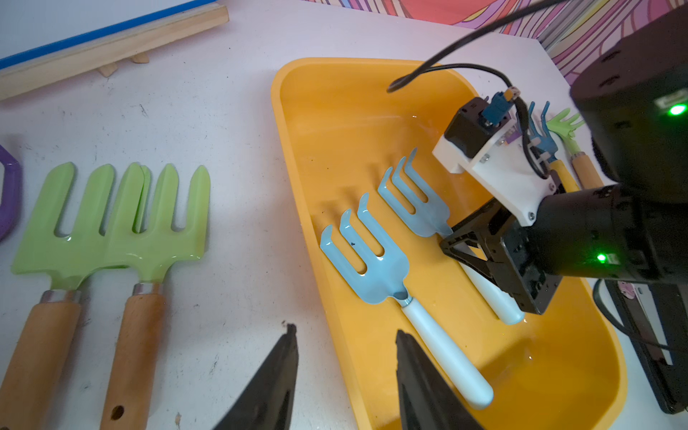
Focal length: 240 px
Q: How far from the camera would you say the spot at pixel (92, 144) is (centimetres)? Just the number.
A: 21.5
Q: Estimate how far from the lens the spot at pixel (563, 34) is. Use centimetres. Just the number.
A: 60.8
Q: Estimate the extra distance from the camera to the spot at pixel (220, 101) compared with the spot at pixel (114, 138). Use centimetres. Just the number.
A: 4.6
Q: i need the depth for the spot at pixel (227, 49)
Use centimetres. Just the number.
A: 30.0
Q: Not the pixel distance, the real one: how far is the spot at pixel (220, 101) from the spot at pixel (176, 74) (centimetres)? Just the number.
A: 5.4
